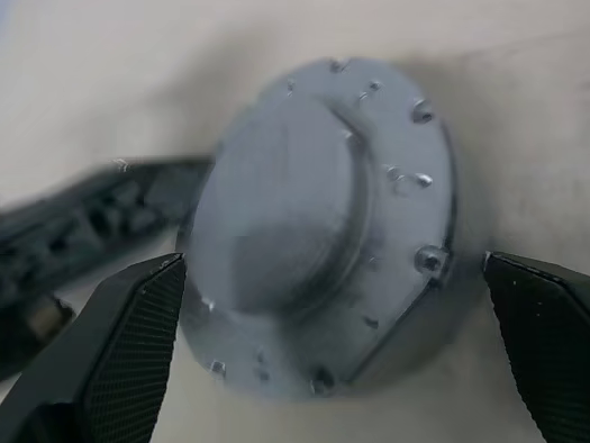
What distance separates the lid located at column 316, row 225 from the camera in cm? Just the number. 10.2
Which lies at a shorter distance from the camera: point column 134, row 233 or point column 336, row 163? point column 336, row 163
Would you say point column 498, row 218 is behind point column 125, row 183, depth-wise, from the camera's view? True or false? False
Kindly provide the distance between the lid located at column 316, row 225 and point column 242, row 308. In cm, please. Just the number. 3.0
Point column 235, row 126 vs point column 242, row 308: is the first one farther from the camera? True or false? True
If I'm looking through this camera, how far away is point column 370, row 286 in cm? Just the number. 9.3
